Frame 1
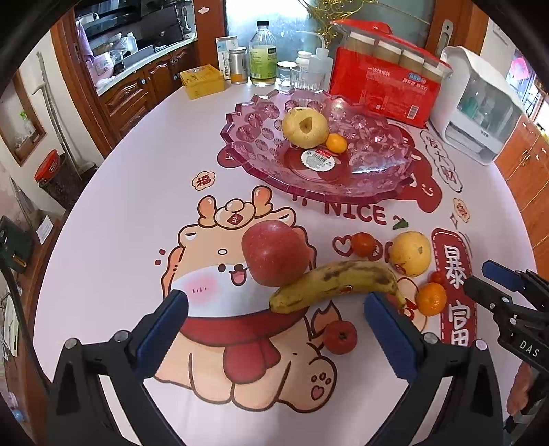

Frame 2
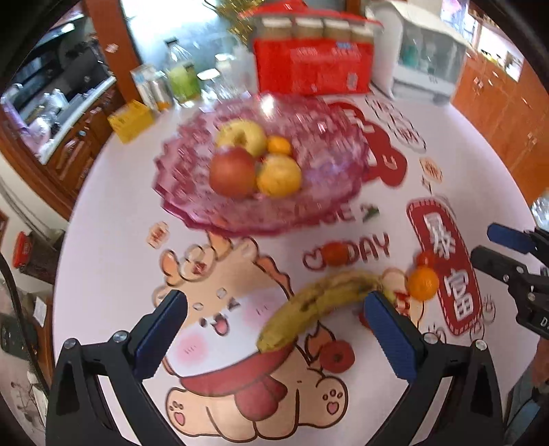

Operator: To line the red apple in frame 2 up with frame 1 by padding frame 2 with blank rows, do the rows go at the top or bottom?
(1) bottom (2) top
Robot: 2
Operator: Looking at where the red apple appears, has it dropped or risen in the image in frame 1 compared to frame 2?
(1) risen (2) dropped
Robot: 2
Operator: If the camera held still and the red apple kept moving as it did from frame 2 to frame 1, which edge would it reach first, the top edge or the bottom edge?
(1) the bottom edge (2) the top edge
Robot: 1
